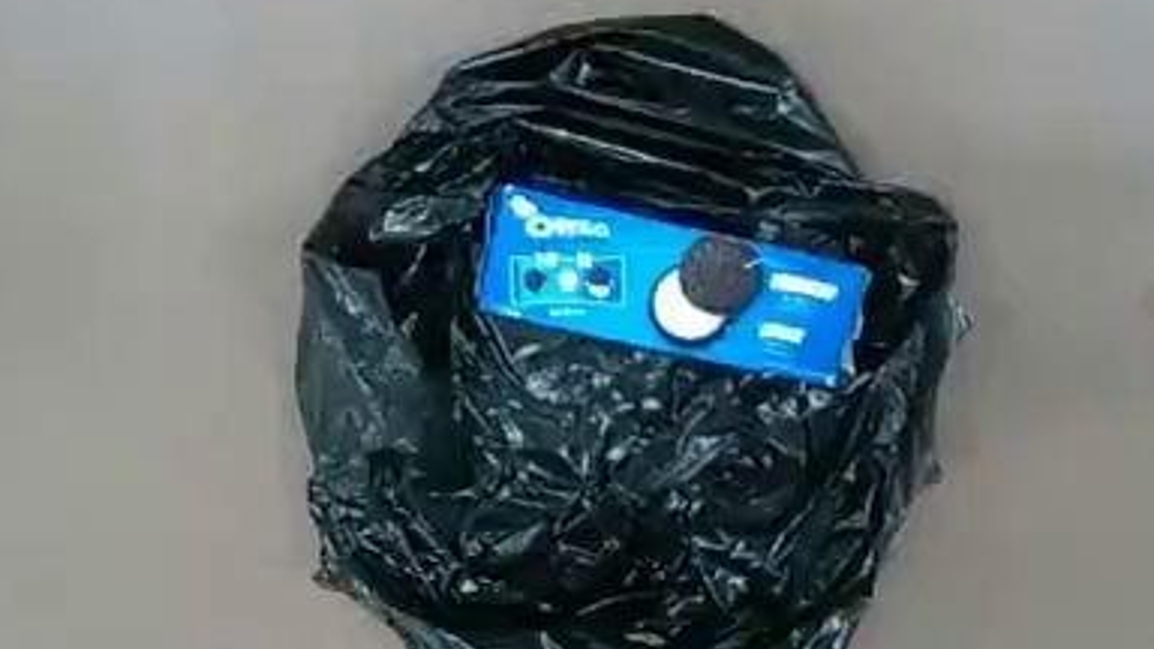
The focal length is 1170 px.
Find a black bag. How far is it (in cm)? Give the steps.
Position in the image: (626, 545)
Endpoints: (373, 161), (865, 602)
Span in pixels = √((865 - 373)² + (602 - 161)²) = 661 px
Real span ≈ 33.0 cm
Depth = focal length · real span / span in pixels = 1170 · 33.0 / 661 = 58.4 cm
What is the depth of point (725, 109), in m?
0.55
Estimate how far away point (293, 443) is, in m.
0.62
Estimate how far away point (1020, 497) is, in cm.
64.5
